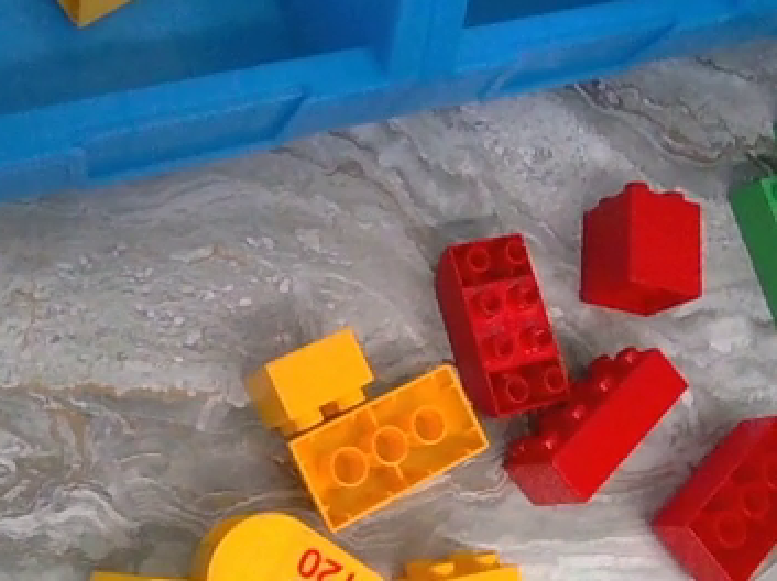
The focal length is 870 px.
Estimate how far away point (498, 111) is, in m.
0.354
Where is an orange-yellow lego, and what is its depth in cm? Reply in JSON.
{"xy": [359, 461], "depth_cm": 28.2}
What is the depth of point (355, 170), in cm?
32.9
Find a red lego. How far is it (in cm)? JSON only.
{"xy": [586, 436], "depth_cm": 29.4}
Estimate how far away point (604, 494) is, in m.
0.326
